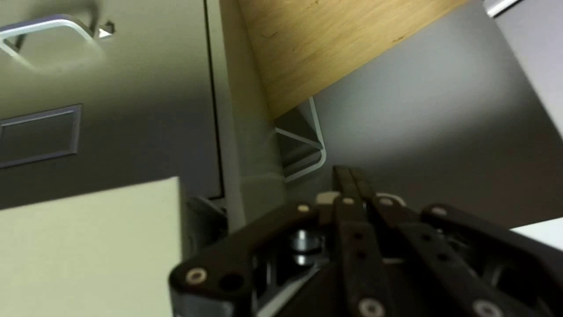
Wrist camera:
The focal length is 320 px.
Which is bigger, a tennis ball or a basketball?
A basketball
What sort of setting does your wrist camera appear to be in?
Indoors, beside metal cabinets
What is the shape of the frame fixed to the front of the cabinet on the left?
Rectangular
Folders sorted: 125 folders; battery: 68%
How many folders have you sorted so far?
I have sorted 125 folders so far.
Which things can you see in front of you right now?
I can see a metal cabinet with a handle and an empty label holder, a wooden surface, a dark grey panel, a pale box-like object and my black gripper.
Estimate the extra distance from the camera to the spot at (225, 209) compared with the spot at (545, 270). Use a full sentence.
Depth-wise, the spot at (225, 209) exceeds the spot at (545, 270) by 6.9 inches.
